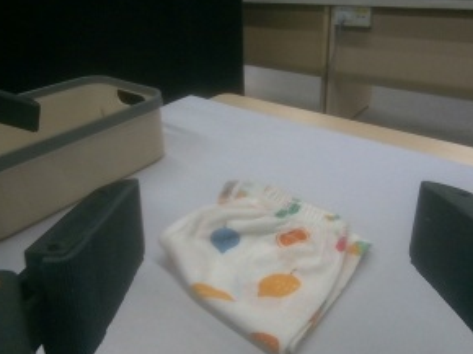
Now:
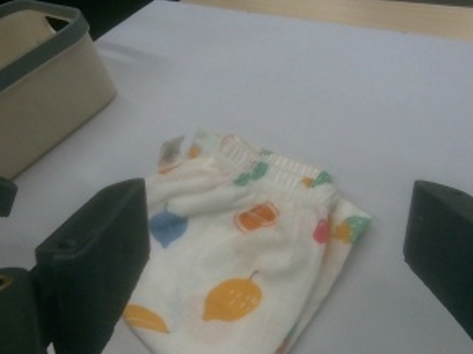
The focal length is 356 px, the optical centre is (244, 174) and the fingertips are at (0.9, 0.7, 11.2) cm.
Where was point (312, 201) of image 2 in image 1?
[333, 228]
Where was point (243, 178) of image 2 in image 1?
[282, 212]
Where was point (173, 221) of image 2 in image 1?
[228, 236]
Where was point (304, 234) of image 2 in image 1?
[328, 247]
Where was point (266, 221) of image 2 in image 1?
[300, 239]
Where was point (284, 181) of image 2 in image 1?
[312, 216]
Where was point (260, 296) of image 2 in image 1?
[299, 283]
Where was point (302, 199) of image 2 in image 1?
[326, 227]
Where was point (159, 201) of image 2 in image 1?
[219, 221]
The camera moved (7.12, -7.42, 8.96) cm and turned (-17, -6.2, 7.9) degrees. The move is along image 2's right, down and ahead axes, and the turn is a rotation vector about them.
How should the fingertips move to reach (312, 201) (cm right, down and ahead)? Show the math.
Same point in image 1: (333, 228)
Lens distortion: small
Corrected for the turn = (333, 228) rotated by (17, 6.2, -7.9) degrees = (375, 106)
Shift in y = 106 − 201 = -95 px
Pixels from centre = 106 − 174 = -68 px
Depth = (focal length × move down − pixels from centre × move ahead) / shift = (356 × (-7.42) − (-68) × 8.96) / (-95) = (-2641.52 − (-609.28)) / (-95) = -2032.24 / (-95) = 21.4 cm
Right of the camera = (x − centre x) × depth / focal length = (312 − 244) × 21.4 / 356 = 4.1 cm
Down from the camera = (y − centre y) × depth / focal length = (201 − 174) × 21.4 / 356 = 1.6 cm
From the fingertips = (right, down, depth) − fingertips = (4.1, 1.6, 21.4) − (0.9, 0.7, 11.2) = (3.2, 0.9, 10.2) cm
If I closed now, would that point be between the fingertips? no
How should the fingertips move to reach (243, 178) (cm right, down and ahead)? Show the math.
Same point in image 1: (282, 212)
Lens distortion: small
Corrected for the turn = (282, 212) rotated by (17, 6.2, -7.9) degrees = (320, 97)
Shift in y = 97 − 178 = -81 px
Pixels from centre = 97 − 174 = -77 px
Depth = (focal length × move down − pixels from centre × move ahead) / shift = (356 × (-7.42) − (-77) × 8.96) / (-81) = (-2641.52 − (-689.92)) / (-81) = -1951.6 / (-81) = 24.1 cm
Right of the camera = (x − centre x) × depth / focal length = (243 − 244) × 24.1 / 356 = -0.1 cm
Down from the camera = (y − centre y) × depth / focal length = (178 − 174) × 24.1 / 356 = 0.3 cm
From the fingertips = (right, down, depth) − fingertips = (-0.1, 0.3, 24.1) − (0.9, 0.7, 11.2) = (-1.0, -0.4, 12.9) cm
If I closed now, would that point be between the fingertips? no
